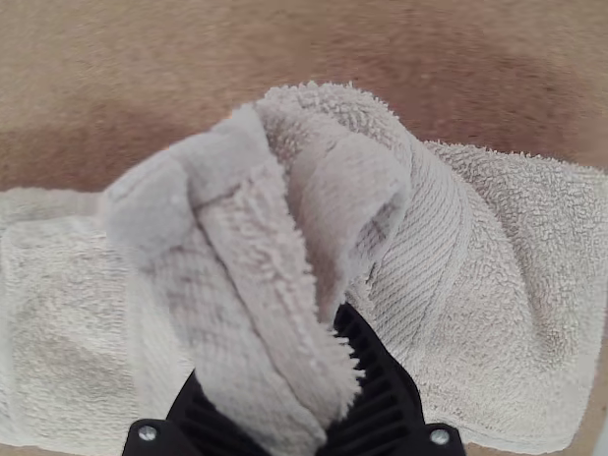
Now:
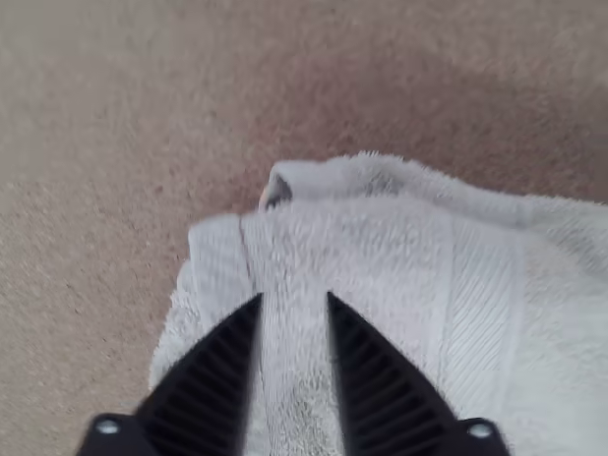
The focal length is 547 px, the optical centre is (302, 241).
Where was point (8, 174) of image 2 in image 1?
out of view
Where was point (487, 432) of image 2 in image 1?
on the gripper
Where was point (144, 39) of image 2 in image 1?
out of view
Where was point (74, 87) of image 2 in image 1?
out of view
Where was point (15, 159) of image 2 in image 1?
out of view
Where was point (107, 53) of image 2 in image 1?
out of view
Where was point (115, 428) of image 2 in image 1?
on the gripper
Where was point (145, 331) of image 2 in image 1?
out of view
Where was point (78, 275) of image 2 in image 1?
out of view
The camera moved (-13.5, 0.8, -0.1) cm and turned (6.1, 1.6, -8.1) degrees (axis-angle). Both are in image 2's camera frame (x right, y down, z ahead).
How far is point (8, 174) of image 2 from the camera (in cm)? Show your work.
In image 1: out of view, so can't triangulate
Depth ≈ 18.2 cm
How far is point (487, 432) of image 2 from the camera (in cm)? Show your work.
In image 1: it moves with the camera, so can't triangulate
Depth ≈ 9.3 cm
